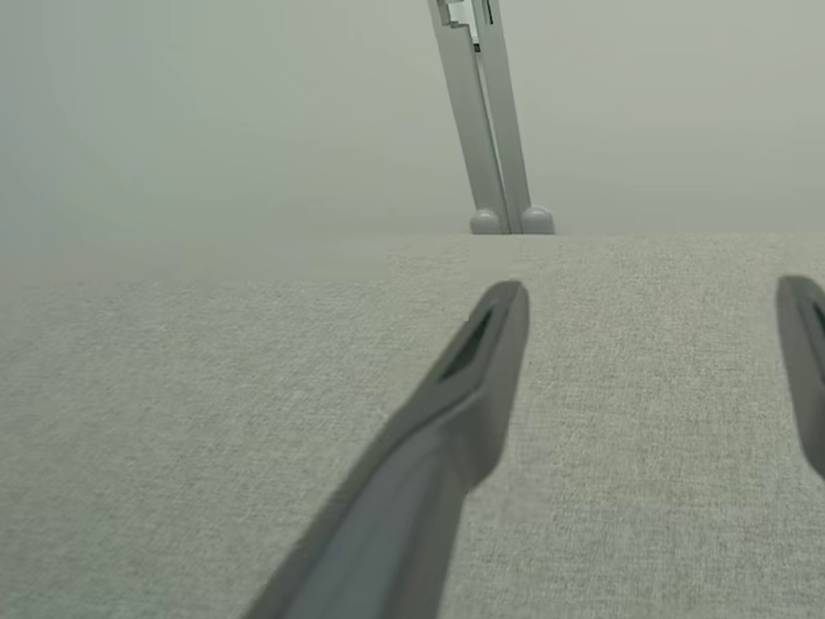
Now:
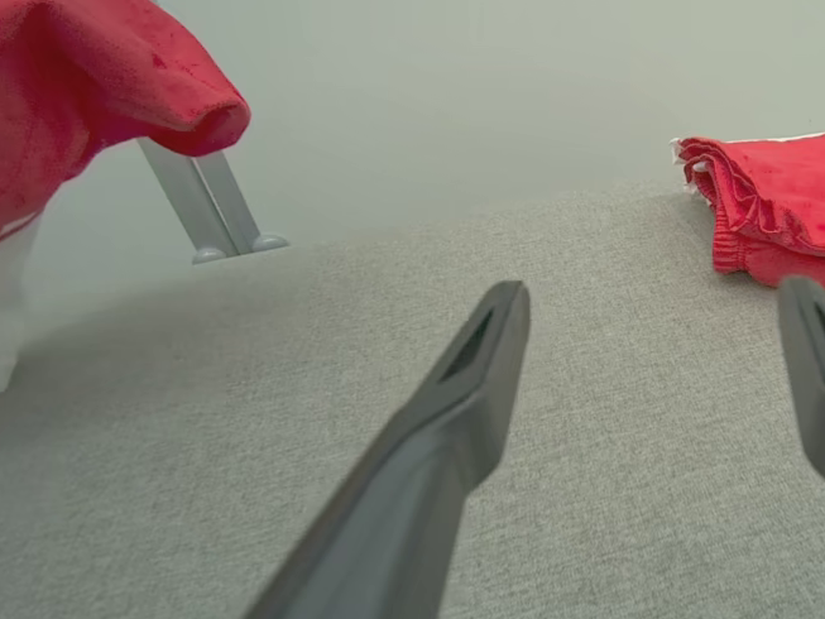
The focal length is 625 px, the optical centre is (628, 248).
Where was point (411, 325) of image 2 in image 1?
[715, 362]
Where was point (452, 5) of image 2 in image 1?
[756, 12]
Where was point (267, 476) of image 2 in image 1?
[579, 498]
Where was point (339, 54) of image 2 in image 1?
[636, 48]
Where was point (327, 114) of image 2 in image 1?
[612, 103]
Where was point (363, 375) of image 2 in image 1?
[669, 408]
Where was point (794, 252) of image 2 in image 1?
out of view
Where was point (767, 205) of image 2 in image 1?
out of view
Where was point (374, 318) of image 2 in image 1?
[675, 343]
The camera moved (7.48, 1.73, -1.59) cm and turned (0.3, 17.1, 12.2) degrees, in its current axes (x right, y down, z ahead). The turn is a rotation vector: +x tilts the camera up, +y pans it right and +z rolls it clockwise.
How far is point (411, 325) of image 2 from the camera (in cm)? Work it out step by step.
Match in image 1: (715, 362)
Lens distortion: small
Without the rotation = (715, 362) rotated by (-0.3, -17.1, -12.2) degrees = (551, 364)
Parallax in x = 551 - 411 = 140 px
Pixels from centre = 551 - 628 = -77 px
Depth = (focal length × move right - pixels from centre × move ahead) / parallax = (625 × 7.48 - (-77) × (-1.59)) / 140 = (4675 - 122.43) / 140 = 4552.57 / 140 = 32.5 cm
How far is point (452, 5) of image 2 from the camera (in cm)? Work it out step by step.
Match in image 1: (756, 12)
Lens distortion: small
Without the rotation = (756, 12) rotated by (-0.3, -17.1, -12.2) degrees = (517, 15)
Parallax in x = 517 - 452 = 65 px
Pixels from centre = 517 - 628 = -111 px
Depth = (focal length × move right - pixels from centre × move ahead) / parallax = (625 × 7.48 - (-111) × (-1.59)) / 65 = (4675 - 176.49) / 65 = 4498.51 / 65 = 69.2 cm
